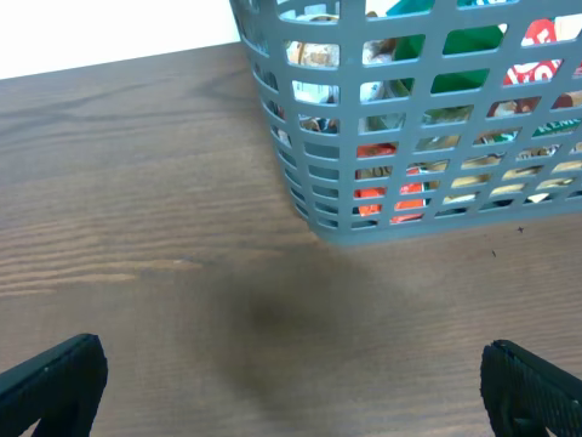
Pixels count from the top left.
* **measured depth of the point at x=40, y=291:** 358 mm
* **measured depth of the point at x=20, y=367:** 74 mm
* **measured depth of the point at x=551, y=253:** 341 mm
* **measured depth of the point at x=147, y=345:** 323 mm
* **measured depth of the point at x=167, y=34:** 543 mm
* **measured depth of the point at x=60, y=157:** 455 mm
